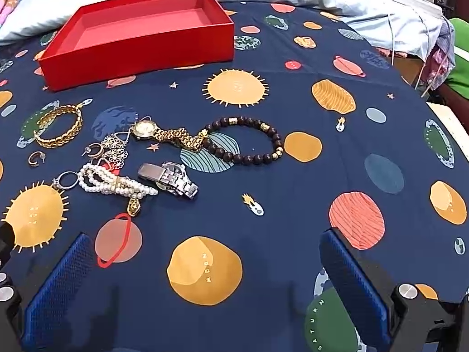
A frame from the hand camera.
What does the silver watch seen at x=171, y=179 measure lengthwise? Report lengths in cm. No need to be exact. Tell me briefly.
close to 5cm

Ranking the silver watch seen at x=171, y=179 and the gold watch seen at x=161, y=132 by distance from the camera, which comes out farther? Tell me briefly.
Farther: the gold watch

